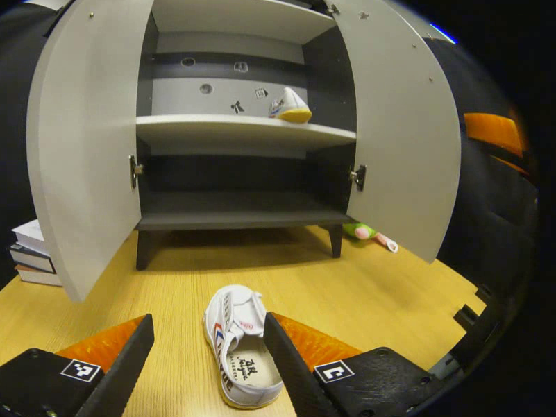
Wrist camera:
Operator: Need the closer of pixel (114,100) and pixel (402,264) to the camera. Tell me briefly.
Robot: Pixel (114,100) is in front.
Operator: Need the closer of pixel (215,152) and pixel (91,314) to the camera. Tell me briefly.
Robot: Pixel (91,314) is in front.
Operator: Need the closer of pixel (96,342) and pixel (148,236) to the camera. Tell me briefly.
Robot: Pixel (96,342) is in front.
Operator: Depth of pixel (282,146) from the viewer in cm? Tell me briefly.
Robot: Approximately 59.9 centimetres.
Operator: How distant is pixel (148,236) from pixel (91,314) in cm? Tell me briefly.
Robot: Somewhere around 21.6 centimetres.
Operator: Measure pixel (215,152) to pixel (114,100), straight line. Measure in cm. Tell me briefly.
Robot: It's about 39.3 centimetres.
